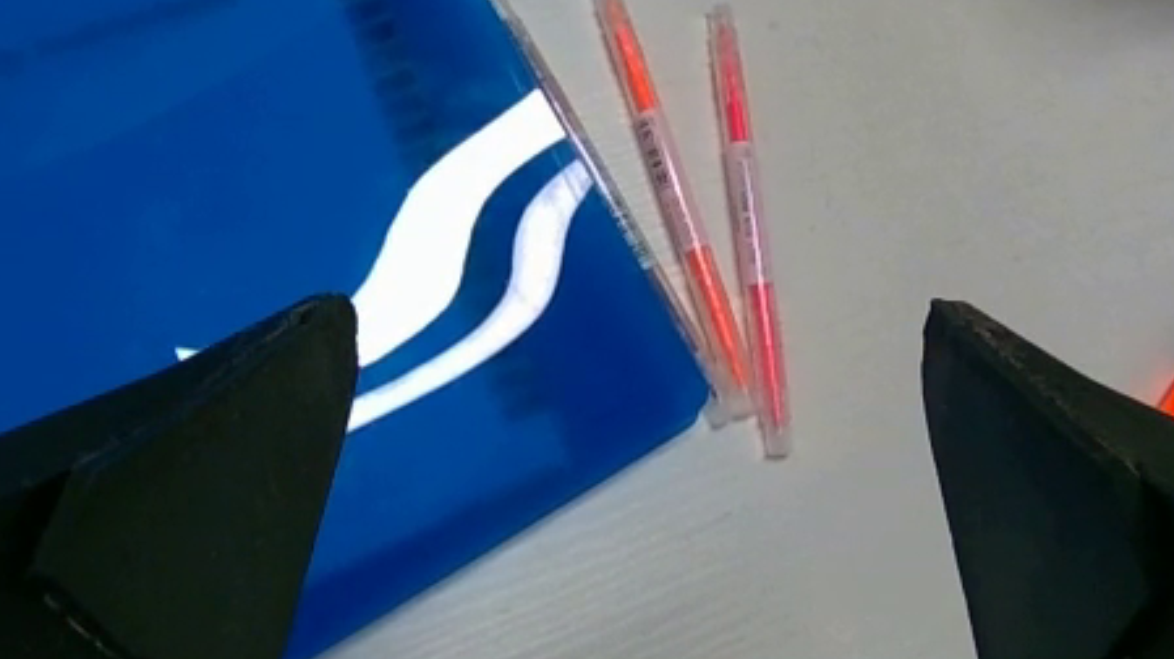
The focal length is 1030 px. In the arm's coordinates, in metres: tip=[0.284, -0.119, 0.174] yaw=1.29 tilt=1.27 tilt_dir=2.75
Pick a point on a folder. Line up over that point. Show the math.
Folder: at (116, 40)
Where the gripper would land: (475, 453)
Gap right in the picture ≈ -0.107 m
Gap up in the picture ≈ 0.104 m
Picture right, in the arm's axes = (cos(yaw), sin(yaw)) = (cos(1.29), sin(1.29)) = (0.277, 0.961)
Picture up, in the arm's axes = (-sin(yaw), cos(yaw)) = (-0.961, 0.277)
Move = gap right × picture right + gap up × picture up = -0.107 × (0.277, 0.961) + 0.104 × (-0.961, 0.277) = (-0.130, -0.074) m
Goal = tip + move = (0.284, -0.119) + (-0.130, -0.074) = (0.154, -0.193) m
Length of the move = √((-0.130)² + (-0.074)²) = 0.150 m
Lined up already (within 0.02 m)? 0.150 ≥ 0.02, so no
